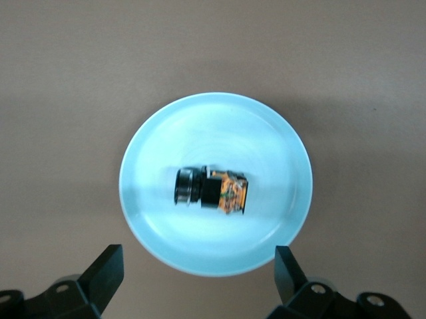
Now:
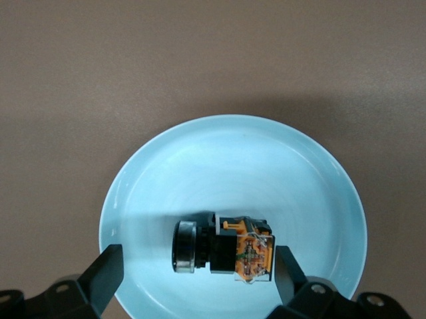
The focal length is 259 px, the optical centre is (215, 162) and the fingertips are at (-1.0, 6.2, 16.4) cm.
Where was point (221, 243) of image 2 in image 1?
[210, 184]
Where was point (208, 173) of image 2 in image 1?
[203, 136]
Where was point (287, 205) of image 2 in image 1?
[259, 163]
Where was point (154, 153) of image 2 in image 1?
[164, 119]
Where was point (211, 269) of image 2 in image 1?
[201, 204]
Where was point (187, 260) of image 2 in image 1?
[185, 195]
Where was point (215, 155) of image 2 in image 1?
[209, 123]
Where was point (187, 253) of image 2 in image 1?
[185, 191]
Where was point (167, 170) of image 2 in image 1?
[172, 132]
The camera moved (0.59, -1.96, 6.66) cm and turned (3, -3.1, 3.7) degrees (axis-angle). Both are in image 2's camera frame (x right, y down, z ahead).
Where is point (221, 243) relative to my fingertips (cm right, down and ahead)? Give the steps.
Match in image 1: (210, 184)
Lens distortion: small
With the camera's turn undone = (210, 184) rotated by (-3, 3.1, -3.7) degrees = (226, 198)
Disparity in y = 198 − 243 = -45 px
Pixels from centre = 198 − 162 = 36 px
Depth = (focal length × move down − pixels from centre × move ahead) / disparity = (259 × (-1.96) − 36 × 6.66) / (-45) = (-507.64 − 239.76) / (-45) = -747.4 / (-45) = 16.6 cm
Right of the camera = (x − centre x) × depth / focal length = (221 − 215) × 16.6 / 259 = 0.4 cm
Down from the camera = (y − centre y) × depth / focal length = (243 − 162) × 16.6 / 259 = 5.2 cm
From the fingertips = (right, down, depth) − fingertips = (0.4, 5.2, 16.6) − (-1.0, 6.2, 16.4) = (1.4, -1.0, 0.2) cm
Between the fingers? yes
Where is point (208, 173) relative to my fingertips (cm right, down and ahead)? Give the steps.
Match in image 1: (203, 136)
Lens distortion: small
With the camera's turn undone = (203, 136) rotated by (-3, 3.1, -3.7) degrees = (216, 150)
Disparity in y = 150 − 173 = -23 px
Pixels from centre = 150 − 162 = -12 px
Depth = (focal length × move down − pixels from centre × move ahead) / disparity = (259 × (-1.96) − (-12) × 6.66) / (-23) = (-507.64 − (-79.92)) / (-23) = -427.72 / (-23) = 18.6 cm
Right of the camera = (x − centre x) × depth / focal length = (208 − 215) × 18.6 / 259 = -0.5 cm
Down from the camera = (y − centre y) × depth / focal length = (173 − 162) × 18.6 / 259 = 0.8 cm
From the fingertips = (right, down, depth) − fingertips = (-0.5, 0.8, 18.6) − (-1.0, 6.2, 16.4) = (0.5, -5.4, 2.2) cm
Between the fingers? no
